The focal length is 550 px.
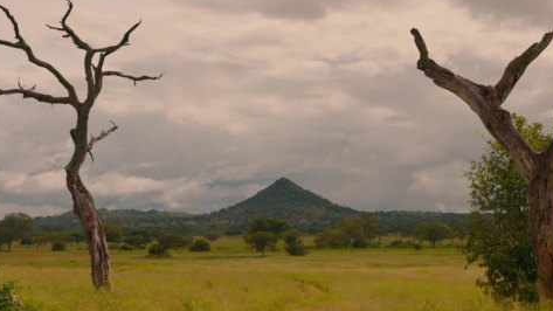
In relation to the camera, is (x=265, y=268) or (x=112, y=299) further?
(x=265, y=268)

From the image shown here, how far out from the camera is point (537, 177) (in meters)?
12.5

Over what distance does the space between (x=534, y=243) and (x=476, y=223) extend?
4755 millimetres

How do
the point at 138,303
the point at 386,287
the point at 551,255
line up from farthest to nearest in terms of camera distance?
the point at 386,287 → the point at 138,303 → the point at 551,255

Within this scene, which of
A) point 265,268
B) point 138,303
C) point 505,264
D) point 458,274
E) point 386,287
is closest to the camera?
point 505,264

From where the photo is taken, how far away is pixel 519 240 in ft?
51.9

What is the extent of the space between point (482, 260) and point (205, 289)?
14.7m

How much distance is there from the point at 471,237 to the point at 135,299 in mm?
12566

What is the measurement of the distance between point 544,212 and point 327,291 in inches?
880

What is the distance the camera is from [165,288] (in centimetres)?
2637

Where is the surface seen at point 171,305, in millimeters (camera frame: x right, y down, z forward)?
(-3905, 5589, 20495)

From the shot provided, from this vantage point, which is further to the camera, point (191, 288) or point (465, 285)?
point (465, 285)

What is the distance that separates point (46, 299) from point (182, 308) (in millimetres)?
4688

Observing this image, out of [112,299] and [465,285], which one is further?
[465,285]

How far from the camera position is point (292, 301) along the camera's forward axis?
26765 millimetres

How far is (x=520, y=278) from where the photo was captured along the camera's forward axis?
16005 millimetres

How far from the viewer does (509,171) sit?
16.8m

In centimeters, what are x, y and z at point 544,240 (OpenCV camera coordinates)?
(618, 196, 1249)

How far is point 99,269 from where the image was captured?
2468 cm

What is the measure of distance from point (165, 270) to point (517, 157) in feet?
137

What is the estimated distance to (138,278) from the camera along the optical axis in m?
36.7

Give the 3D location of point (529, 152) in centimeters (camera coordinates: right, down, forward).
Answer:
(602, -7, 1293)

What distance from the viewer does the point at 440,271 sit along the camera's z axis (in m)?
53.5
